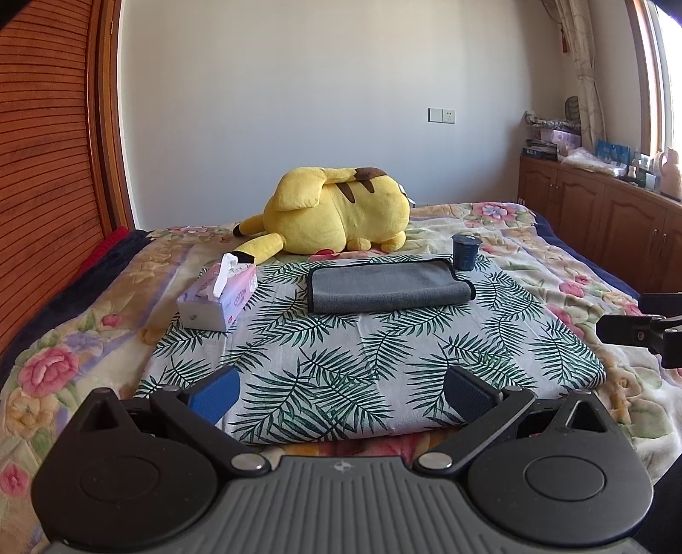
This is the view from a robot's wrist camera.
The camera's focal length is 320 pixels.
### which is deeper point <420, 301> or point <544, 90>
Use a full sentence.
Measured from the camera, the farther of point <420, 301> and point <544, 90> is point <544, 90>.

### Next: point <469, 123> or point <219, 58>, which is closer to the camera? Use a full sentence.
Of point <469, 123> and point <219, 58>, the lower depth value goes to point <219, 58>.

### How far do you reckon point <549, 269> is from point <469, 123>, in m? Use a full sentence.
As the crow flies, point <549, 269> to point <469, 123> is 1.27 m.

### What depth would a depth sensor at the camera report for point <549, 269>, in m? Use a full sentence.
Point <549, 269> lies at roughly 0.67 m from the camera.

### Depth of point <331, 117> from the viewer, in m? Use a full sentence.
Along the camera's viewing axis, point <331, 117> is 1.47 m out.

### the depth at point <473, 119>, in m? Use a full sentence.
The z-distance from the camera to point <473, 119> is 1.51 m.

